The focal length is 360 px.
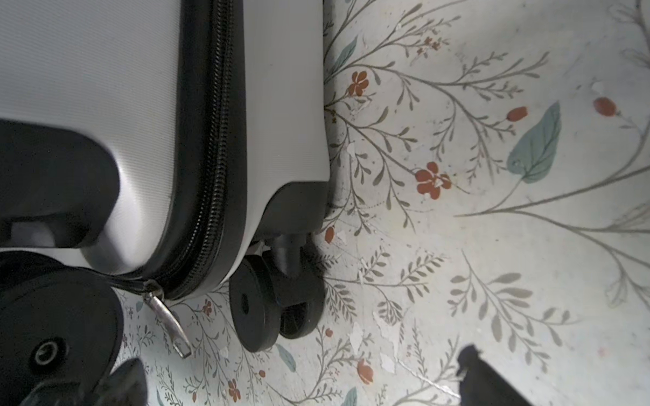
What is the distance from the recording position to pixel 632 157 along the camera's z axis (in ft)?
0.465

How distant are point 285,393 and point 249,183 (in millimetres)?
177

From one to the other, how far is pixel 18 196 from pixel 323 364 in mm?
199

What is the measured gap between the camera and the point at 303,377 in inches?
10.47

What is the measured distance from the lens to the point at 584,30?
14.9 cm

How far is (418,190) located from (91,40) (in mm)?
163

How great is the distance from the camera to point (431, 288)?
19.9 centimetres

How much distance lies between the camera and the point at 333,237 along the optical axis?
245 mm

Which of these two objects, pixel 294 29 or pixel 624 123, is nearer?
pixel 624 123

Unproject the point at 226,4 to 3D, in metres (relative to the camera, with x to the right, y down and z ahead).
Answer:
(-0.043, -0.082, 0.151)

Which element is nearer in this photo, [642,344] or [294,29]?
[642,344]

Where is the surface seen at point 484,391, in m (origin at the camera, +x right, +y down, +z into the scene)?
(0.036, 0.040, 0.089)

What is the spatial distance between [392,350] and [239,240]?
10.9cm

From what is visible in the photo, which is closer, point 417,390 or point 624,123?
point 624,123

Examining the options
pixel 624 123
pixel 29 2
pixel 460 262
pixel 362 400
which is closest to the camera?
pixel 29 2

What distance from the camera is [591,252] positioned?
0.152 m

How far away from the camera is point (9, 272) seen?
123mm

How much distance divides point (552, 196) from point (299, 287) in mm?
144

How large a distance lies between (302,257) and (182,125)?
123mm

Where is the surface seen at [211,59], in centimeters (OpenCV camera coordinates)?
(-5.0, -5.9, 15.2)

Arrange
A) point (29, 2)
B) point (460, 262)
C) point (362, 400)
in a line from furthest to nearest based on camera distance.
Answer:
point (362, 400) > point (460, 262) > point (29, 2)

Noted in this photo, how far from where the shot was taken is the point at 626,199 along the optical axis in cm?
14.4

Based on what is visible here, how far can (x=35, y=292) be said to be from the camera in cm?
12.2
